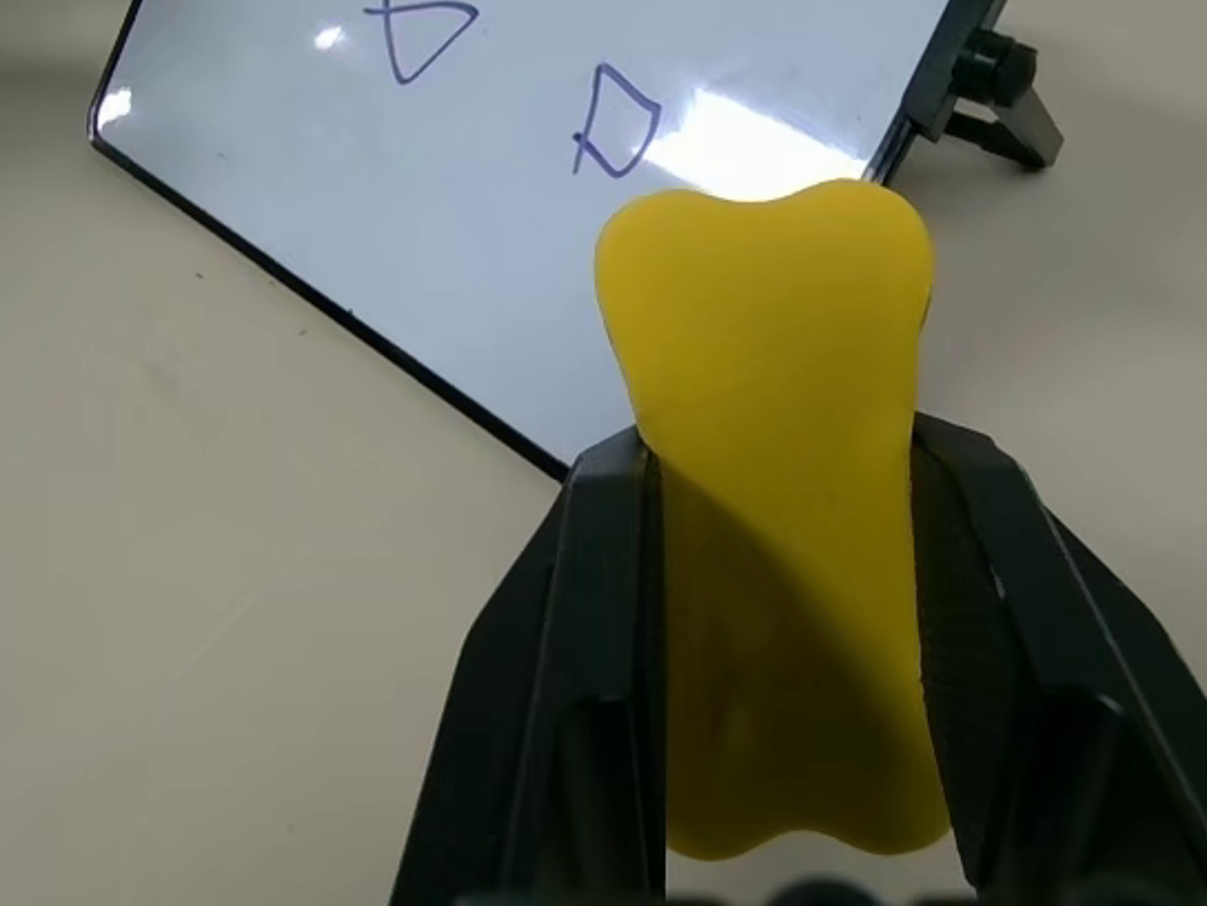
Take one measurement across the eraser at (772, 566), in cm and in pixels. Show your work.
Physical size: about 6.6 cm
Endpoints: (762, 200), (780, 835)
Size in the image = sqrt((780 - 762)^2 + (835 - 200)^2) = 635 px
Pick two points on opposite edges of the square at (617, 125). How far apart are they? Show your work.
Physical size: about 2.3 cm
Endpoints: (603, 172), (631, 83)
Size in the image = sqrt((631 - 603)^2 + (172 - 83)^2) = 93 px
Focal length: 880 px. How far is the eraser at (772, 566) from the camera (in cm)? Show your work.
Depth = focal length * physical size / size in the image = 880 * 6.6 / 635 = 9.1 cm
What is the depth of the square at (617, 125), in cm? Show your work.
Depth = focal length * physical size / size in the image = 880 * 2.3 / 93 = 21.8 cm
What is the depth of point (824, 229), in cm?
8.9
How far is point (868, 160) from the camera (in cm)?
19.3
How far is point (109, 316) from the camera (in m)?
0.259
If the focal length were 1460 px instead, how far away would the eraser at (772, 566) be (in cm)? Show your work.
Depth = focal length * physical size / size in the image = 1460 * 6.6 / 635 = 15.2 cm
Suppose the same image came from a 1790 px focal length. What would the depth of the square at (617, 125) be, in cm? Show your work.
Depth = focal length * physical size / size in the image = 1790 * 2.3 / 93 = 44.3 cm
